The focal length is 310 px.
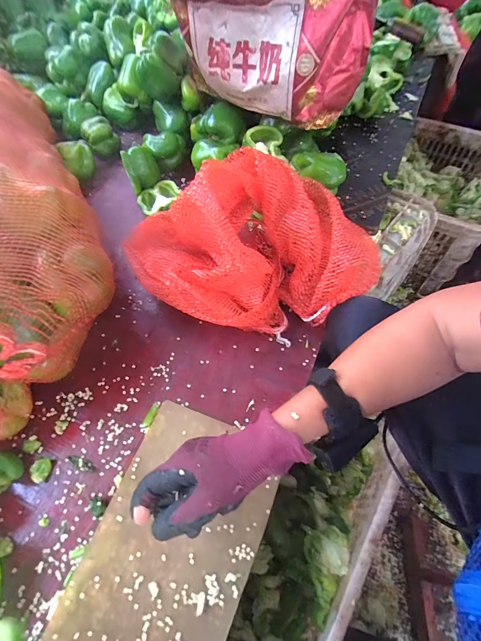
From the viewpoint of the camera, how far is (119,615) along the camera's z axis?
1.101ft

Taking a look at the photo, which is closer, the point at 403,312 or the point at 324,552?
the point at 403,312

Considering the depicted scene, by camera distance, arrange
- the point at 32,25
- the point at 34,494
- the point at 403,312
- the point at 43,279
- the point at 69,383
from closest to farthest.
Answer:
the point at 403,312
the point at 43,279
the point at 34,494
the point at 69,383
the point at 32,25

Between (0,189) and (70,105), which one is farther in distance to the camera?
(70,105)

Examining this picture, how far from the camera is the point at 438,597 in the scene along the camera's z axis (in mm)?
571

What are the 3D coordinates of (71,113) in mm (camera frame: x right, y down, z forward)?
(-382, -467, 707)

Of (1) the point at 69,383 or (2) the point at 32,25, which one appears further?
(2) the point at 32,25

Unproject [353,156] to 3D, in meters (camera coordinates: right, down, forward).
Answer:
(0.244, -0.353, 0.672)

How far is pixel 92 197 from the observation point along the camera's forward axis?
2.259 feet

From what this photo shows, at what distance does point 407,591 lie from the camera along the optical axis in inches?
22.96

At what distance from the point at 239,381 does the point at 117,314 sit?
23.8cm

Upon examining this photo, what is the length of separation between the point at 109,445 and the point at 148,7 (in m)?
0.966

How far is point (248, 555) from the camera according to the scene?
1.151 ft

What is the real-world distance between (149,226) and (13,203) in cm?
19.3

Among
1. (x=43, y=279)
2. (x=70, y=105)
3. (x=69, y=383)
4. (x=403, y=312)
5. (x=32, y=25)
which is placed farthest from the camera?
(x=32, y=25)

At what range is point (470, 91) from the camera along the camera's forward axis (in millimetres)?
785

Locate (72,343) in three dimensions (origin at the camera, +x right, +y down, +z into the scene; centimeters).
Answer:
(-23.6, 3.2, 44.0)

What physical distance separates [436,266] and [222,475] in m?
0.769

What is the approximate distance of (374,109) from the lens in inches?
29.29

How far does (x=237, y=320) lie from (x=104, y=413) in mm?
233

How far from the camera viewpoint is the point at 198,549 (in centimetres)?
35.7

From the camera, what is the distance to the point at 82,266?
0.385 metres

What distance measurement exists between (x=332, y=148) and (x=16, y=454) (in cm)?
80.9
